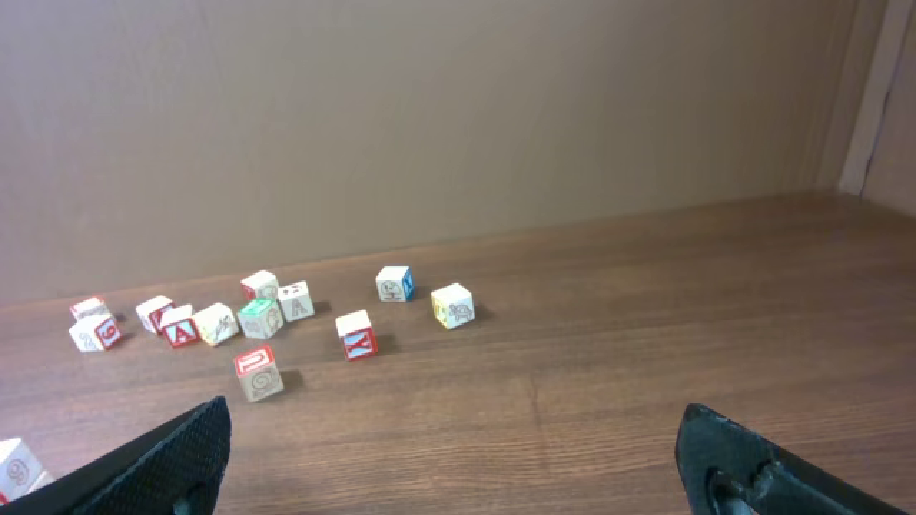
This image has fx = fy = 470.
<question>How far do I shift left or right to line up with the top cube at pixel <395, 276> (inches)?</question>
<answer>Maybe 2.6 in to the left.</answer>
<question>Estimate the camera's range to the top cube at pixel <395, 276>. In inches, please.</question>
<answer>It's about 19.9 in away.</answer>
